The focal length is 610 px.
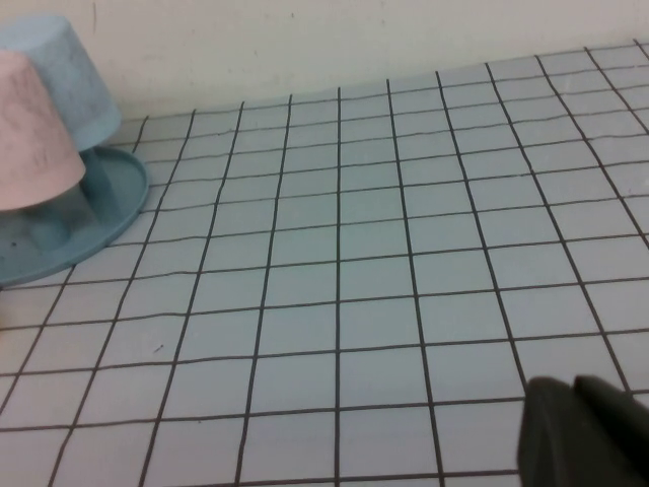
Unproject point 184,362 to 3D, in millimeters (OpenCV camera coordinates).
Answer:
(-70, 59, 325)

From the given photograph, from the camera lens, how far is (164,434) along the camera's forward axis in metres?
0.293

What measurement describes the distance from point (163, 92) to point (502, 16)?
294mm

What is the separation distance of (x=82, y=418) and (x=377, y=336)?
0.154m

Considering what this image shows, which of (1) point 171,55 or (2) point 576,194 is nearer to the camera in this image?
(2) point 576,194

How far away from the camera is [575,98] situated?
483mm

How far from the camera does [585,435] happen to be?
0.089 meters

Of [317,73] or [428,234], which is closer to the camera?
[428,234]

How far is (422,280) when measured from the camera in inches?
13.85

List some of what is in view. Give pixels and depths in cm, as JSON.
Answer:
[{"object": "stand", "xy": [96, 217], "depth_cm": 42.5}]

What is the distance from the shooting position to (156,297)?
1.196 ft

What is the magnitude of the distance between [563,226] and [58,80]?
12.54 inches

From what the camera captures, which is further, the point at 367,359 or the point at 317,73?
the point at 317,73

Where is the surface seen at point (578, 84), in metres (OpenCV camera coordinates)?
(0.211, -0.135, 0.499)

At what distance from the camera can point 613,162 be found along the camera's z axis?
16.40 inches

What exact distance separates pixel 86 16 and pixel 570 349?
42.2 cm

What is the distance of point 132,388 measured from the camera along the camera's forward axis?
0.316 metres

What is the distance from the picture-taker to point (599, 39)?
54.3 centimetres
